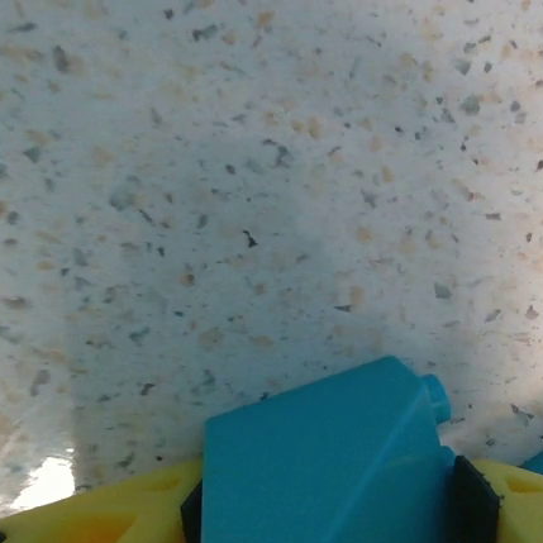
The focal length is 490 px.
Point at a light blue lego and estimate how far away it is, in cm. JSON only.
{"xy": [327, 475], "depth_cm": 7.5}
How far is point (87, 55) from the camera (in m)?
0.075
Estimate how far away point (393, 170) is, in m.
0.090
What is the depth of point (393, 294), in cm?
9.5
